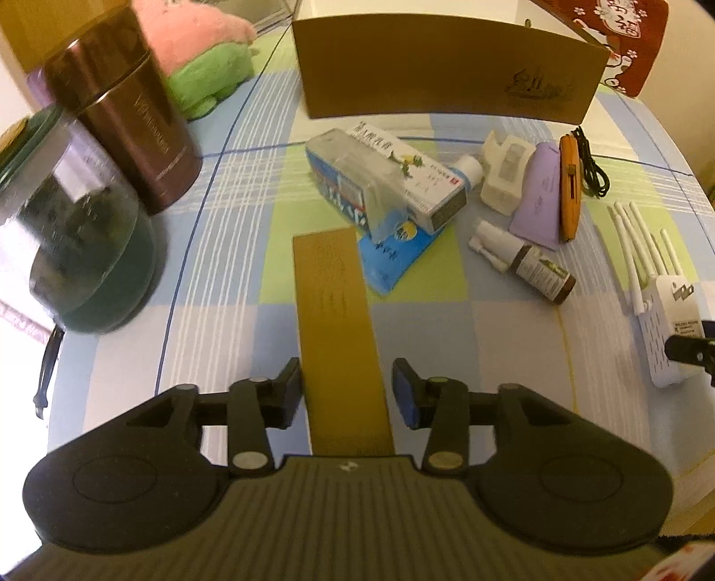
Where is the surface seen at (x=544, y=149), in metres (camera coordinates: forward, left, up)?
(0.255, -0.185, 0.127)

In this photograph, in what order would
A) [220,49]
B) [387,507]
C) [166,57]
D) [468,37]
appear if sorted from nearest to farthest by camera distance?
[387,507] → [468,37] → [166,57] → [220,49]

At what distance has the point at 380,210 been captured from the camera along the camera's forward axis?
8.36 inches

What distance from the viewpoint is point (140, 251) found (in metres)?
0.207

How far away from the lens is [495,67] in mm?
255

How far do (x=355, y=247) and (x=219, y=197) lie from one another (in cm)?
19.0

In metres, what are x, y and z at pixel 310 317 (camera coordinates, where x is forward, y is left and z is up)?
(0.136, 0.016, -0.013)

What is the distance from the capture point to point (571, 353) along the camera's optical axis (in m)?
0.193

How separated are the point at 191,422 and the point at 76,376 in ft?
0.756

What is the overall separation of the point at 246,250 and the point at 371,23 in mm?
223

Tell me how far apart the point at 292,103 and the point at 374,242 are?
0.744ft

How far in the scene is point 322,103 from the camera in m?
0.304

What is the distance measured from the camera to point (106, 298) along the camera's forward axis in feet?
0.597

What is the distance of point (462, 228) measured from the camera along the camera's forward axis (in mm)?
247

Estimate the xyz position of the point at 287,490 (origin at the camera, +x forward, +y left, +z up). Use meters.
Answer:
(0.052, 0.011, -0.038)

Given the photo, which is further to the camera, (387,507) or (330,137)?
(330,137)

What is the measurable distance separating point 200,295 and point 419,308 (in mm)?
160

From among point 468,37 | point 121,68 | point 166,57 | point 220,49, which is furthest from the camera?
point 220,49

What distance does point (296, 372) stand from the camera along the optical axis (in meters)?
0.123

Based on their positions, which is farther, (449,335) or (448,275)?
(448,275)

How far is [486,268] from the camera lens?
229 millimetres

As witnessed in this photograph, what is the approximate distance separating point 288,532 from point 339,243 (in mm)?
125

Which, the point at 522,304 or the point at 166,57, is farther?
the point at 166,57
